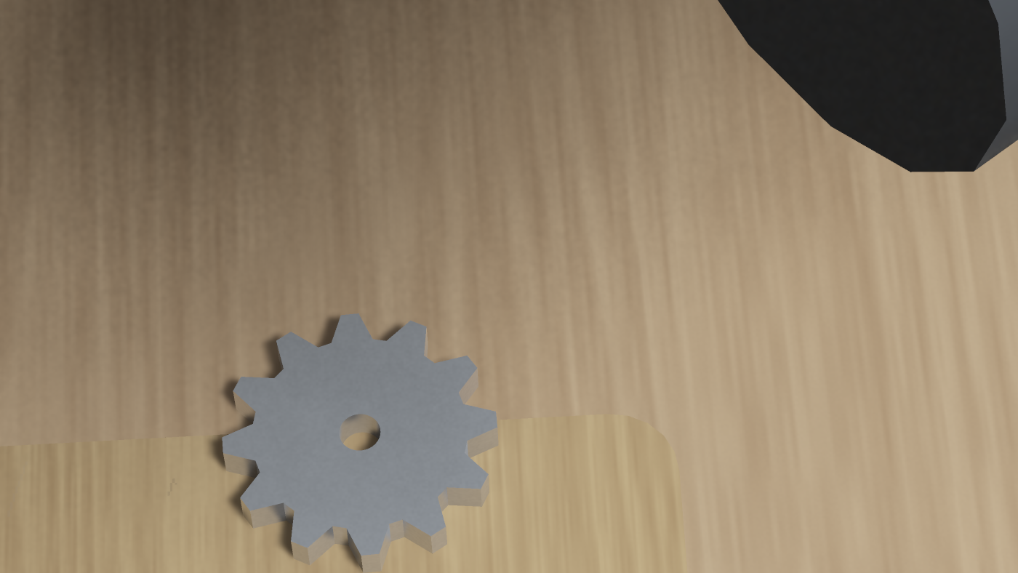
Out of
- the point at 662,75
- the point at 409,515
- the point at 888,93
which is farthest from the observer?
the point at 662,75

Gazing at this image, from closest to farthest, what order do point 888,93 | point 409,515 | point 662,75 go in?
point 888,93 < point 409,515 < point 662,75

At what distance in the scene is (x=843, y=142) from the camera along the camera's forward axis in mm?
748

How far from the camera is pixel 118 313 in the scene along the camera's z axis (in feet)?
2.40

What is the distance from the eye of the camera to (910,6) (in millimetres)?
393

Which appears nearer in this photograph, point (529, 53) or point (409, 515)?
point (409, 515)

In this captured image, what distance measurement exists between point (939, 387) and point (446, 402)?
0.09m

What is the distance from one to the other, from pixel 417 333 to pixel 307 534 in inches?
1.84

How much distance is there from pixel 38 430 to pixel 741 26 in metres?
0.32

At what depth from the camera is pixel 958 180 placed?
2.438ft

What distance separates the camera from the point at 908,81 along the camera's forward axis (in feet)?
1.32

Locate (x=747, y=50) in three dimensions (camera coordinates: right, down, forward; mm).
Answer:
(47, -47, 760)

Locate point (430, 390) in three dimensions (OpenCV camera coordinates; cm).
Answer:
(-1.5, 1.9, 71.3)

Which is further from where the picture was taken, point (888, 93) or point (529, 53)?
point (529, 53)

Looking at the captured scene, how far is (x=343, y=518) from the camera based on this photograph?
0.70 meters

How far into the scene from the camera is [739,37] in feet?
2.50

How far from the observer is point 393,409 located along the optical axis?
28.01 inches

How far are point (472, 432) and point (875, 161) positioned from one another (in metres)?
0.10

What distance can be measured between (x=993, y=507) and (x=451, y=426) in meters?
0.10

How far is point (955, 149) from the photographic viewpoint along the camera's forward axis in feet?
1.32

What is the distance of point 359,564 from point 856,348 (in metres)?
0.10

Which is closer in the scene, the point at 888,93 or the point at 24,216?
the point at 888,93

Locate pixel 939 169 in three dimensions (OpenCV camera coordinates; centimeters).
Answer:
(4.6, -1.3, 40.9)
